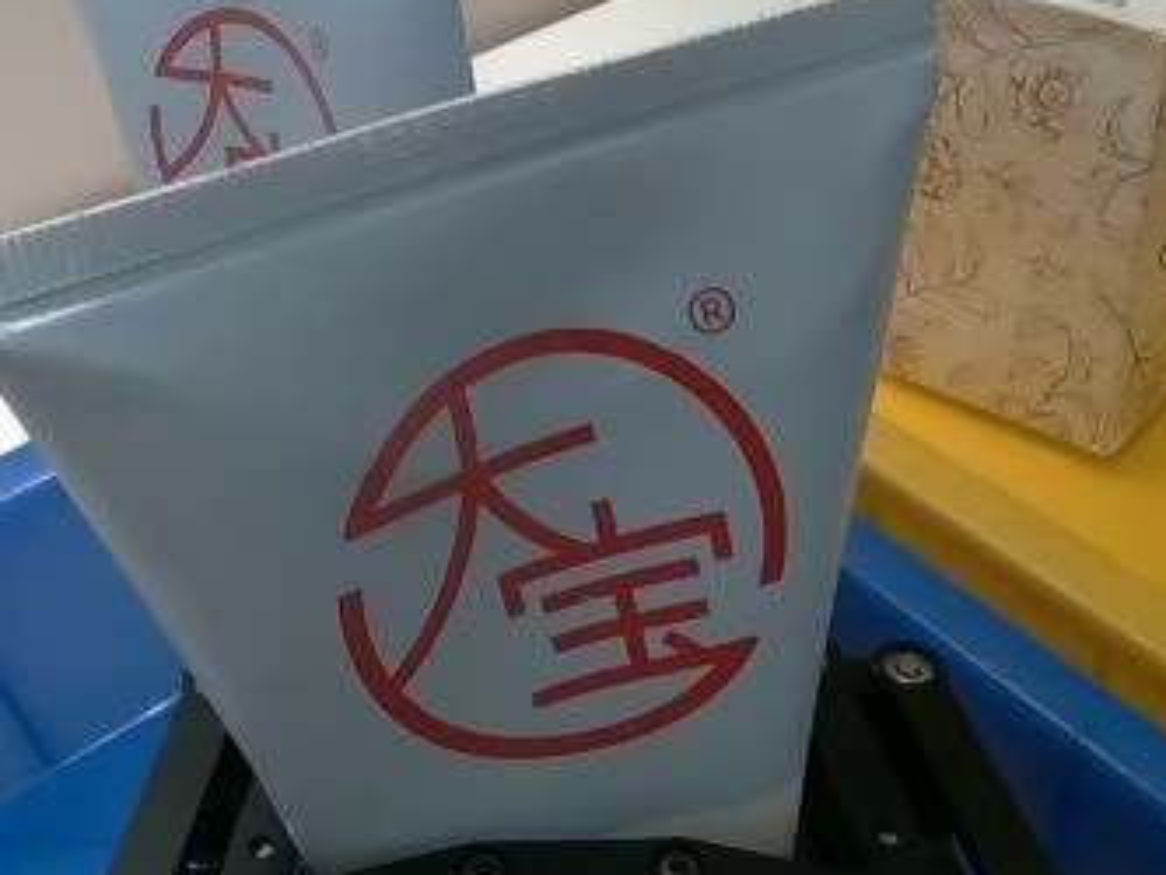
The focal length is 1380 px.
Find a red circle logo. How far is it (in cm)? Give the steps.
Position in the image: (561, 540)
Opposite edges: (351, 544), (786, 544)
Span in pixels = 786 - 351 = 435 px
Actual span ~ 3.4 cm
Distance = focal length * actual span / span in pixels = 1380 * 3.4 / 435 = 10.8 cm
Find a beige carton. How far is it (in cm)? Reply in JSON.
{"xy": [1090, 61], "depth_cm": 24.7}
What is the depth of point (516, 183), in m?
0.09
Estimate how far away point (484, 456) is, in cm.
10.0
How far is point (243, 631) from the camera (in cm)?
10.5
